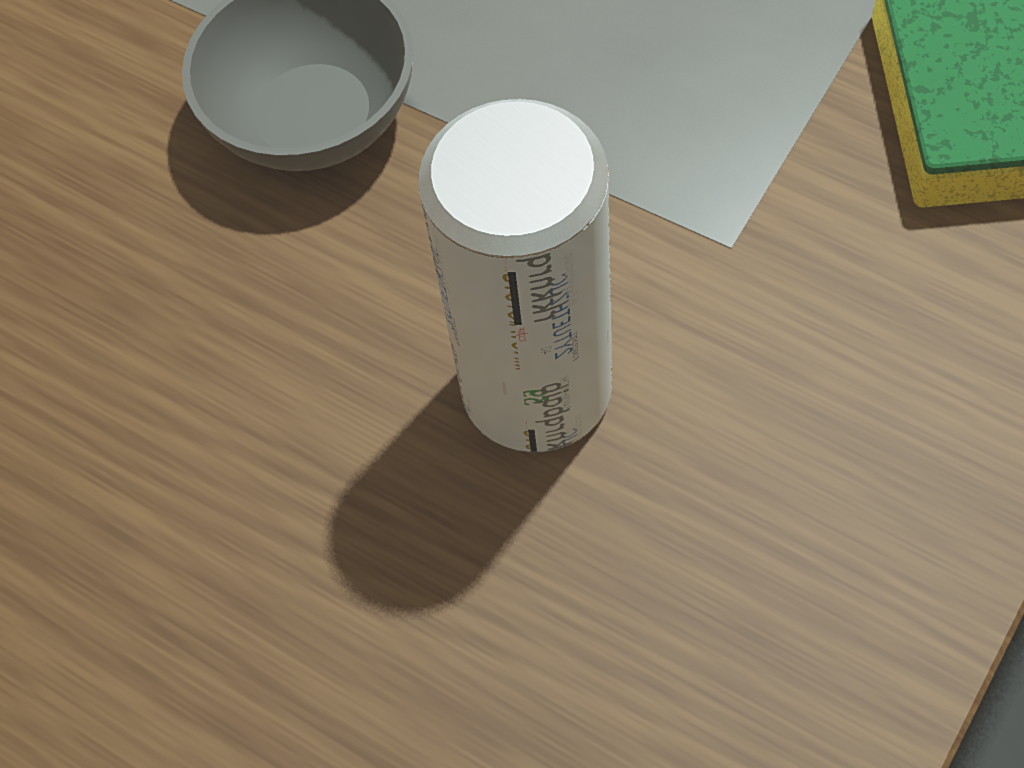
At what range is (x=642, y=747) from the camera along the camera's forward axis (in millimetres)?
481

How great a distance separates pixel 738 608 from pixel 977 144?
0.188 m

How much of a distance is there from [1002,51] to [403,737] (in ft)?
1.072

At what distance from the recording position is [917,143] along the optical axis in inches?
21.85

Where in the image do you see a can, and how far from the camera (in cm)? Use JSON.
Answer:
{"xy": [523, 269], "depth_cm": 42.0}

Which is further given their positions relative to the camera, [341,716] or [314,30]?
[314,30]

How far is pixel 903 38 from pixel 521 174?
8.52 inches

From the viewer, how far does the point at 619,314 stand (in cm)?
55.4

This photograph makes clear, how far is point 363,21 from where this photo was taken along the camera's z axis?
599 mm

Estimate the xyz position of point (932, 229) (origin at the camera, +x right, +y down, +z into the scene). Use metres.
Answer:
(0.154, -0.057, 0.561)

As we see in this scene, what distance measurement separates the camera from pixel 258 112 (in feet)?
1.972

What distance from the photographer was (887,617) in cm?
49.5

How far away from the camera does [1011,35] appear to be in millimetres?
566

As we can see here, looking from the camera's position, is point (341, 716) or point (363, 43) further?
point (363, 43)

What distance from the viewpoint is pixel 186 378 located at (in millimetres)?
553

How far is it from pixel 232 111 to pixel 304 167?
0.050 m

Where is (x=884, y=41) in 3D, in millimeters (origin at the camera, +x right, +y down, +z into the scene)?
(143, -132, 589)

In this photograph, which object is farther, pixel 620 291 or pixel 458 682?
pixel 620 291
